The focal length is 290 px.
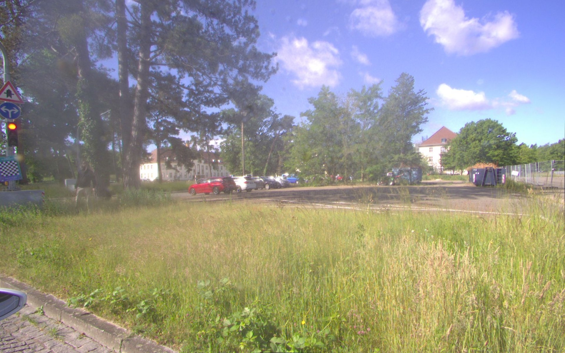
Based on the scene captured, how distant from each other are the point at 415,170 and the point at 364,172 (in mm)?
4905

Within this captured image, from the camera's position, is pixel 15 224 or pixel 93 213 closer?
pixel 15 224

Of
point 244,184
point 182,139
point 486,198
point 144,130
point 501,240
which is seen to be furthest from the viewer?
point 182,139

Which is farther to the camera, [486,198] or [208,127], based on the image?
[208,127]

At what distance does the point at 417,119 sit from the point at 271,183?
63145 mm

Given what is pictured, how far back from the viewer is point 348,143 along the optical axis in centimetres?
2915

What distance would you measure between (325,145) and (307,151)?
280 centimetres

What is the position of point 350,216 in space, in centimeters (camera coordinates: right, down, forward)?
(169, 84, 728)

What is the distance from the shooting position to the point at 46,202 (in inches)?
392

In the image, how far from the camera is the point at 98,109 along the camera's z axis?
43.7 ft

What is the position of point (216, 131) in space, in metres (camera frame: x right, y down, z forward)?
(-4.03, -2.98, 17.62)

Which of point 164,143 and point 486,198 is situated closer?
point 486,198

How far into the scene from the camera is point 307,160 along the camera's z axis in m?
31.6

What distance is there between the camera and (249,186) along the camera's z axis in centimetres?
2579

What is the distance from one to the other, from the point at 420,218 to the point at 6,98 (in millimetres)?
13862

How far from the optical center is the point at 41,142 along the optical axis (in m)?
29.3

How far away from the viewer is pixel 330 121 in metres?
28.9

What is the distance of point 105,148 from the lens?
44.2ft

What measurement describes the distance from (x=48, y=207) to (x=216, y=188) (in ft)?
47.1

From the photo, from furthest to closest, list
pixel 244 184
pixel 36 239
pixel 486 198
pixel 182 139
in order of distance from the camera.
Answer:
pixel 182 139, pixel 244 184, pixel 486 198, pixel 36 239

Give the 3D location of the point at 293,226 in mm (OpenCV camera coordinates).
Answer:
(198, 803, 5372)

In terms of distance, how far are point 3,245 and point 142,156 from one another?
8423 millimetres

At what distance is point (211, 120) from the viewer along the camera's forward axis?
18.2m
